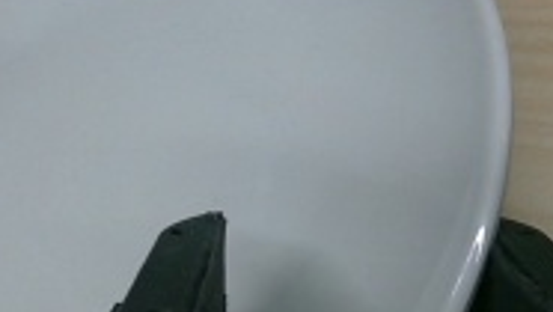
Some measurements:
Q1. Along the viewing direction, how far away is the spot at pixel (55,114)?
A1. Around 194 millimetres.

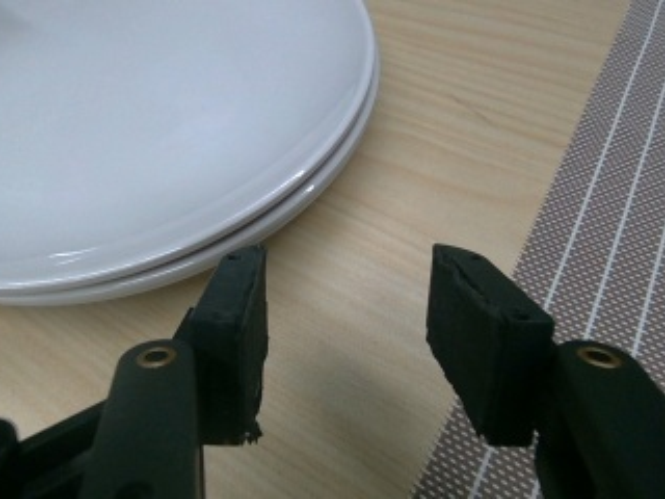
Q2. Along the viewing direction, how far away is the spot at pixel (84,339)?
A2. Around 137 millimetres.

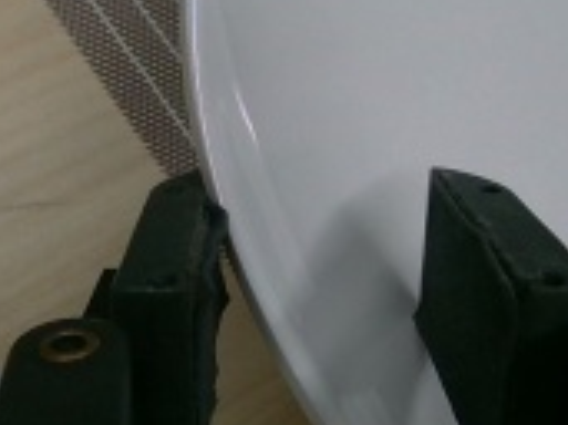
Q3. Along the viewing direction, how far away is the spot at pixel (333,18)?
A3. Around 134 millimetres.

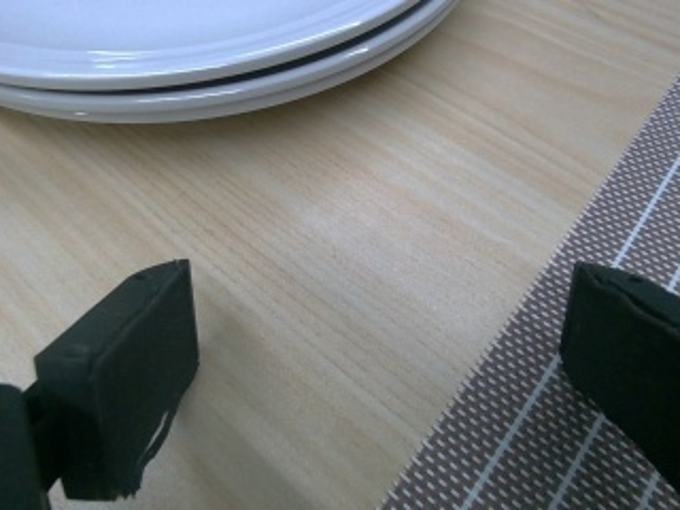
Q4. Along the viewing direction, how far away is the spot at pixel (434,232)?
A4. Around 119 millimetres.

